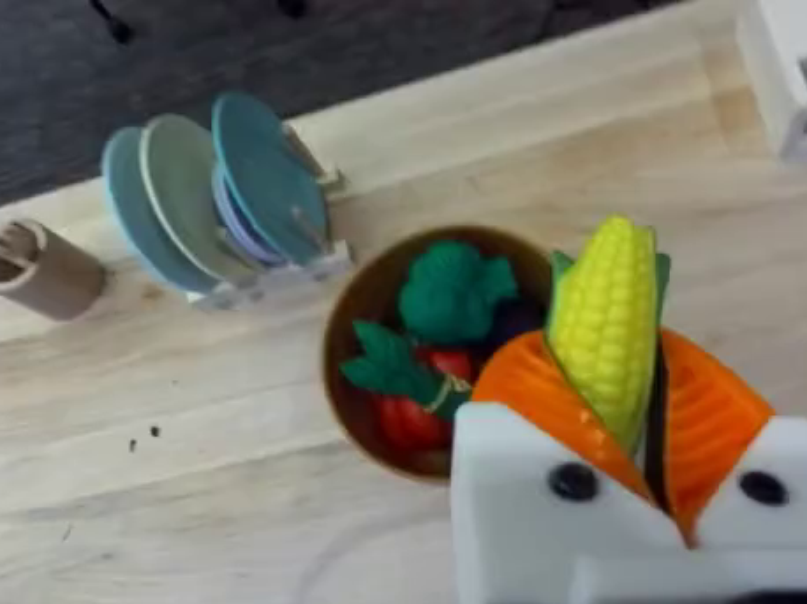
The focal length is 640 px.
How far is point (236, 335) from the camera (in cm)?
46.9
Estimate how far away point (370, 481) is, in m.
0.409
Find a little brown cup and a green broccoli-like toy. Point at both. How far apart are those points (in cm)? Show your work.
Little brown cup: at (44, 270), depth ≈ 46.3 cm
Green broccoli-like toy: at (455, 293), depth ≈ 32.6 cm
Offset across the image ≈ 29.5 cm
Depth offset = 46.3 − 32.6 = 13.7 cm
Total distance = √(offset across the image² + depth offset²) = √(29.5² + 13.7²) = 32.5 cm
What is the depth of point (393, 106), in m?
0.512
